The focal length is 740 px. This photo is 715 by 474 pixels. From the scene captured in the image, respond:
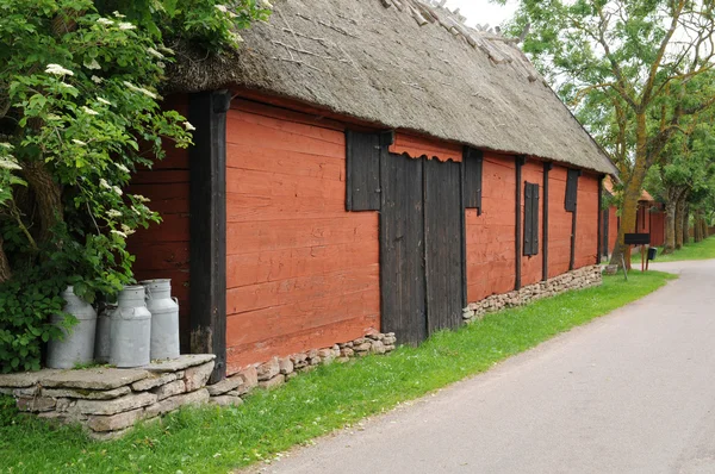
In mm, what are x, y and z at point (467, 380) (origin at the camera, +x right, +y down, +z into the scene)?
(1212, 1579, 8164)

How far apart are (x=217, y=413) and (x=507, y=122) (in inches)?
366

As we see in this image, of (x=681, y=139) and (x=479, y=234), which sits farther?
(x=681, y=139)

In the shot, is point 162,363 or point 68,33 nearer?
point 68,33

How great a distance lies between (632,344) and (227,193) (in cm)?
652

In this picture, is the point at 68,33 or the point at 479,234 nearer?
the point at 68,33

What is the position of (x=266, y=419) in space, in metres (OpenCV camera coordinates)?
(-0.74, 1.48, 6.02)

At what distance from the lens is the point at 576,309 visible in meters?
14.4

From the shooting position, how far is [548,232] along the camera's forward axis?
16672 mm

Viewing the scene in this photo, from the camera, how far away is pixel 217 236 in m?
6.63

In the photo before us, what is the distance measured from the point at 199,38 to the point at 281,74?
935mm

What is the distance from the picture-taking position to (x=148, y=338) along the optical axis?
573 centimetres

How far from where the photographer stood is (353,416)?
6.42 metres

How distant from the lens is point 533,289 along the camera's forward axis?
15.5 m

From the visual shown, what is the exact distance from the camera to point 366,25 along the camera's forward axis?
1073 cm

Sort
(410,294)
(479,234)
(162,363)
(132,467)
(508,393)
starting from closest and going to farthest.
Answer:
(132,467) < (162,363) < (508,393) < (410,294) < (479,234)

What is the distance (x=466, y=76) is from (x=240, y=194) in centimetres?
762

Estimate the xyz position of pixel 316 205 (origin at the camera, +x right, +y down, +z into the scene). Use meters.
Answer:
(-0.46, -0.35, 8.22)

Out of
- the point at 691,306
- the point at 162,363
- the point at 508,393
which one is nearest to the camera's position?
the point at 162,363

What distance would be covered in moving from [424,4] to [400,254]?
6.98 metres

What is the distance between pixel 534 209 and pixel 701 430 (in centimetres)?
975

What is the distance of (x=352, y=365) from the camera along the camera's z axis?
841cm

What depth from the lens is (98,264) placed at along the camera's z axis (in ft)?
18.6
